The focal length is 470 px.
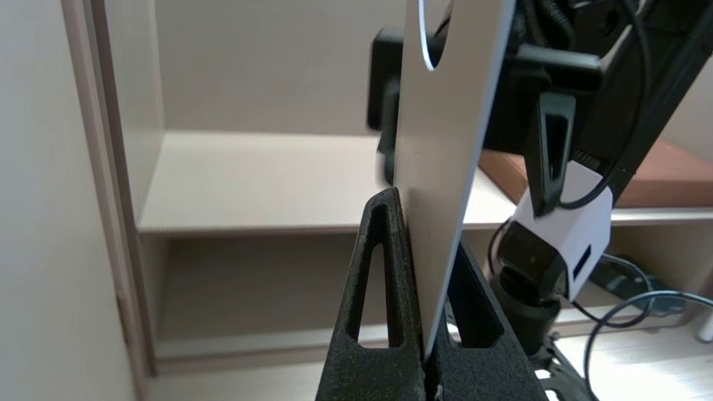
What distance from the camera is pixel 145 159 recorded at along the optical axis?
95.7 centimetres

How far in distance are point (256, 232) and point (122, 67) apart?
370 mm

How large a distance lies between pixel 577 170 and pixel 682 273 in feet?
4.15

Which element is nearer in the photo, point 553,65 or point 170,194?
point 553,65

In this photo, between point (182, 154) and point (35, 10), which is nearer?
point (35, 10)

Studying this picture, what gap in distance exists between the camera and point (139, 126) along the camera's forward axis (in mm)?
904

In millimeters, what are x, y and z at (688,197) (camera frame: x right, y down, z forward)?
(895, -7, 1252)

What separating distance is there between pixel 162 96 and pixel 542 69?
1135mm

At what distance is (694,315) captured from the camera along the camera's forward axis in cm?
145.0

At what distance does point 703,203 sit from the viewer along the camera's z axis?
4.190 feet

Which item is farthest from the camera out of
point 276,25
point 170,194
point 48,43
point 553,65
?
point 276,25

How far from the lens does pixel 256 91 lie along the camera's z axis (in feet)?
4.17

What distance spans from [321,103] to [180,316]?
2.198 ft

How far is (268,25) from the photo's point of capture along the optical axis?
119.8 cm

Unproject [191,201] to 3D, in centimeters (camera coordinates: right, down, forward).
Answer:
(-33.6, 0.3, 97.1)

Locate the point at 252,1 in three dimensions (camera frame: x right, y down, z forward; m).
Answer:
(-0.251, -0.477, 1.162)

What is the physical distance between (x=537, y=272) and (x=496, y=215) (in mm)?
599

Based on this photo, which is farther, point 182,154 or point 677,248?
point 677,248

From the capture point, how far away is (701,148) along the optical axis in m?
1.36

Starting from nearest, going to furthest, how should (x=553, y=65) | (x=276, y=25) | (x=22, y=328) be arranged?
1. (x=553, y=65)
2. (x=22, y=328)
3. (x=276, y=25)

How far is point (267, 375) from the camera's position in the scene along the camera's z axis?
1.10m

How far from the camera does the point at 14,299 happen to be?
0.44 metres

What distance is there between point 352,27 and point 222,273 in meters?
0.74
